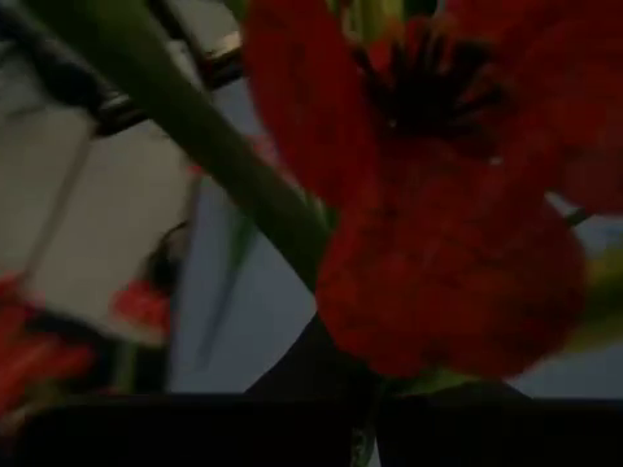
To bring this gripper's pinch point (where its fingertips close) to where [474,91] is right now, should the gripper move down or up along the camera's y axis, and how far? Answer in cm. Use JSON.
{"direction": "up", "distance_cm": 3.9}

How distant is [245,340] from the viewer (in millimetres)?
452

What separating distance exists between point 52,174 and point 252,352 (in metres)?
2.860

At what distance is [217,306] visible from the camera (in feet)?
1.618

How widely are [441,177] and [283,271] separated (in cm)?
42.8

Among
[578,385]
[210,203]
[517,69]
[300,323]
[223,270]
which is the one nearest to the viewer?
[517,69]

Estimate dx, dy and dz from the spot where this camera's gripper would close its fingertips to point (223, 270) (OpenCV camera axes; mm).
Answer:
(-120, 27, 412)

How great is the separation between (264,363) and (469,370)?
388 mm

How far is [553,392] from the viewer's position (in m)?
0.310

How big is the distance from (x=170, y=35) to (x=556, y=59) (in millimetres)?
770

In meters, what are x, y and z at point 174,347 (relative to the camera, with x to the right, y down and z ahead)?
(-0.158, 0.131, 0.487)

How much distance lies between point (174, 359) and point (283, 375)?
0.457 m

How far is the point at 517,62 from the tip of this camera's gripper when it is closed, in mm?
69

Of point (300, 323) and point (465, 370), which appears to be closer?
point (465, 370)

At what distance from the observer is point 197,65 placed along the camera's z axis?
74.1 cm

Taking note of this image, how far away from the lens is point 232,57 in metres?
0.777

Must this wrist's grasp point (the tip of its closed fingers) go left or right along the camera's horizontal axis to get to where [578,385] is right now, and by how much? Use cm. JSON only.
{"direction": "right", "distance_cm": 18.5}

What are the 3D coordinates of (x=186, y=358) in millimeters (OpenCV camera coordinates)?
(-140, 140, 471)

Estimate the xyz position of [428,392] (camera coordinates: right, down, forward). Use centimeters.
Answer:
(1.7, 2.3, 6.1)

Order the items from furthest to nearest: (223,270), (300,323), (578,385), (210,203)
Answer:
1. (210,203)
2. (223,270)
3. (300,323)
4. (578,385)

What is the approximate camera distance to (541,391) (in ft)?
1.029

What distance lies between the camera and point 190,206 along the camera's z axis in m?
0.621

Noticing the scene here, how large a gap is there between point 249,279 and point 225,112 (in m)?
0.357

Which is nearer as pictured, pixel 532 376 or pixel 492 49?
pixel 492 49

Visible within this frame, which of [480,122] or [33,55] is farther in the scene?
[33,55]

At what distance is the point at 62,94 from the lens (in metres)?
0.792

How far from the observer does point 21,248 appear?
7.956 ft
